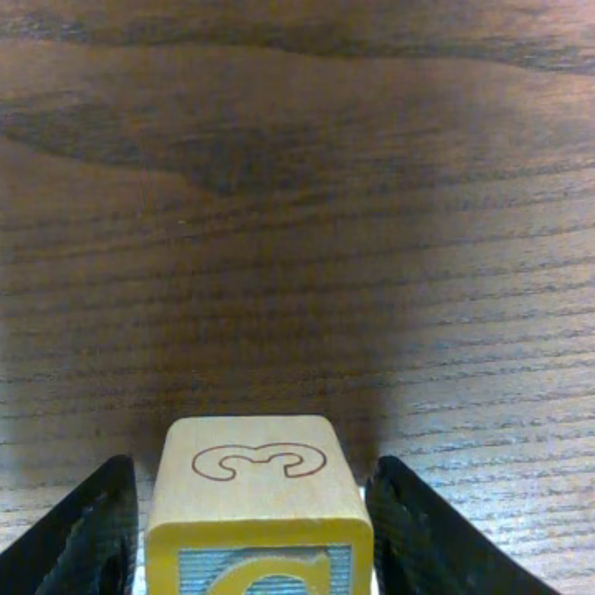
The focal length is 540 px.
Laterally, the block at pixel x=261, y=529 lies away from the gripper tips by 3 mm right.
